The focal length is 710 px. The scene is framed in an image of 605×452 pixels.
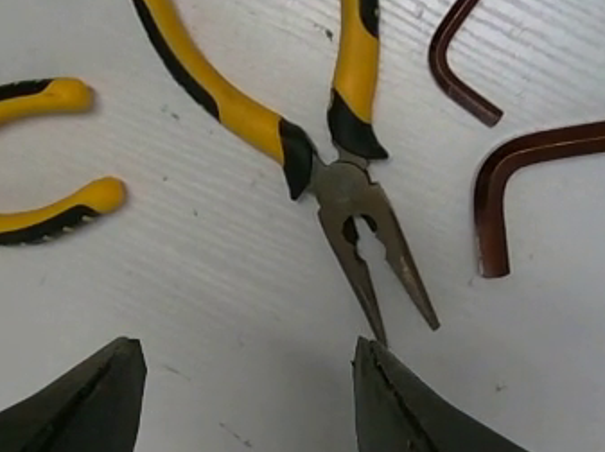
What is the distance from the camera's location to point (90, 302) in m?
0.272

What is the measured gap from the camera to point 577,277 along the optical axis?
24.5 centimetres

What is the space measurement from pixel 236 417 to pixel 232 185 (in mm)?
91

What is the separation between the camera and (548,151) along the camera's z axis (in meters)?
0.235

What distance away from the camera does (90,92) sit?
258 millimetres

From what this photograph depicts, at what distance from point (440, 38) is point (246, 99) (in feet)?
0.219

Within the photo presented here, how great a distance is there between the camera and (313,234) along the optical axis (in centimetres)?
25.5

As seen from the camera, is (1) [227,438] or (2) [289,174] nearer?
(2) [289,174]

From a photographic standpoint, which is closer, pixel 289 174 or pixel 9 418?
pixel 9 418

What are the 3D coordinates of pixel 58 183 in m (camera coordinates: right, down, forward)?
(-0.093, -0.016, 0.266)

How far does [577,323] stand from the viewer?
24.8 cm

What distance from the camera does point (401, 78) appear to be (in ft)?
0.796

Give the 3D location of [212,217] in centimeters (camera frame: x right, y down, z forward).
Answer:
(-3.3, -0.3, 26.0)

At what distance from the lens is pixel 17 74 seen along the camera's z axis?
0.856 feet

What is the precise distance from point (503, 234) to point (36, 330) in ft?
0.601

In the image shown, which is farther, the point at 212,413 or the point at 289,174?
the point at 212,413

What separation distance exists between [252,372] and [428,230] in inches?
3.37

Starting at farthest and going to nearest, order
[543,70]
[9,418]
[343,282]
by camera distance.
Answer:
[343,282] > [543,70] > [9,418]

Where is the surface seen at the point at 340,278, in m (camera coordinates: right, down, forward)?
(0.014, 0.020, 0.257)

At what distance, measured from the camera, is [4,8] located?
0.257 m

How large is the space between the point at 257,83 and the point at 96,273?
0.096m

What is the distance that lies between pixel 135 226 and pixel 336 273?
0.255ft

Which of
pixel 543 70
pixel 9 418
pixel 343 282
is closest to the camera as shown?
pixel 9 418
